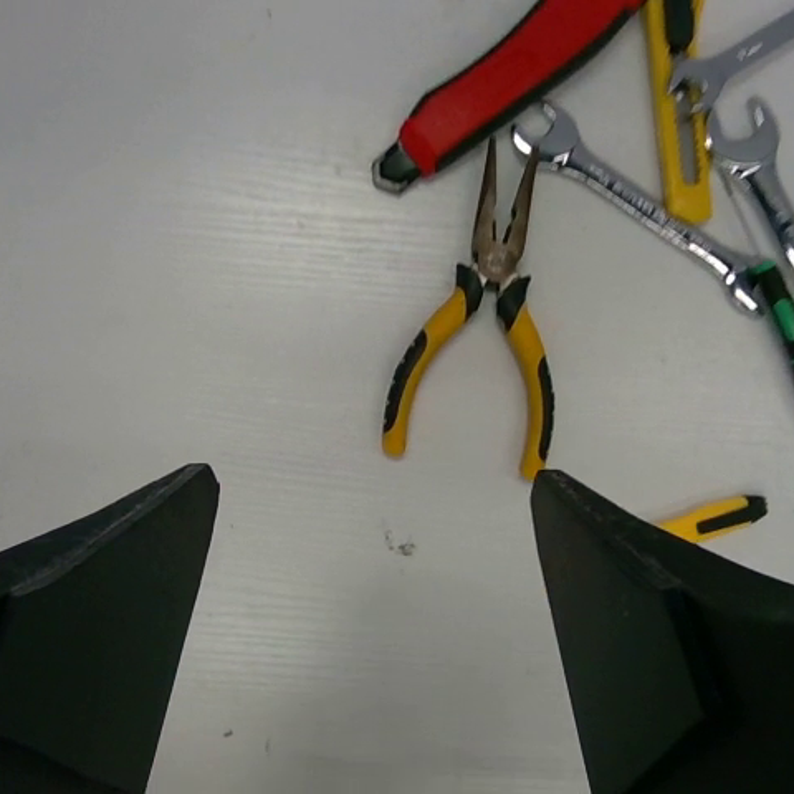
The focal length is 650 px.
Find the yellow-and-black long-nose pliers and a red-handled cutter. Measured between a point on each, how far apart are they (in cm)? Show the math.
Yellow-and-black long-nose pliers: at (495, 257), depth ≈ 30.5 cm
Red-handled cutter: at (561, 33), depth ≈ 29.4 cm
Offset in the image plane ≈ 10.5 cm
Depth offset = 30.5 - 29.4 = 1.1 cm
Straight-line distance = √(offset in the image plane² + depth offset²) = √(10.5² + 1.1²) = 10.6 cm
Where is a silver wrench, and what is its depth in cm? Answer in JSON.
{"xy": [745, 157], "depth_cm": 31.1}
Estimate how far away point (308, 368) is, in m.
0.31
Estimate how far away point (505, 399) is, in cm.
31.4
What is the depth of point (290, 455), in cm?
31.1
